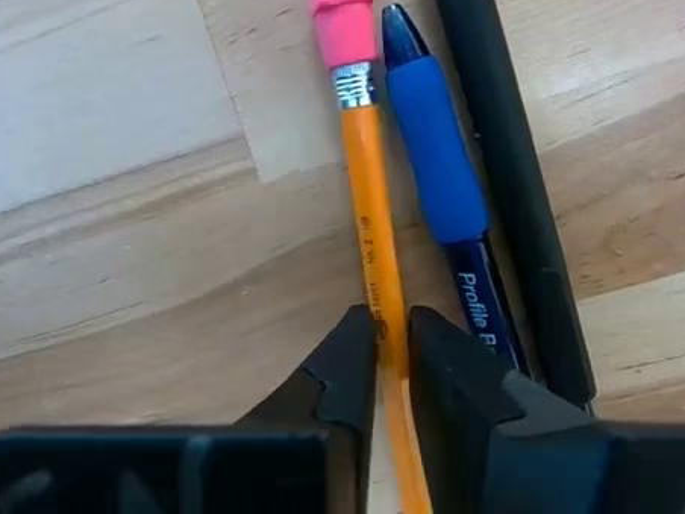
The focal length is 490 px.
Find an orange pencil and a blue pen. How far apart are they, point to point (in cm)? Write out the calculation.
Orange pencil: at (353, 58), depth ≈ 8.6 cm
Blue pen: at (450, 194), depth ≈ 8.8 cm
Gap in the image plane ≈ 3.0 cm
Depth gap = 8.8 - 8.6 = 0.2 cm
Total distance = √(gap in the image plane² + depth gap²) = √(3.0² + 0.2²) = 3.0 cm
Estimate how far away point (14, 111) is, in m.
0.10
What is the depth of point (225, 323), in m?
0.10
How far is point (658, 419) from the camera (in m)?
0.11
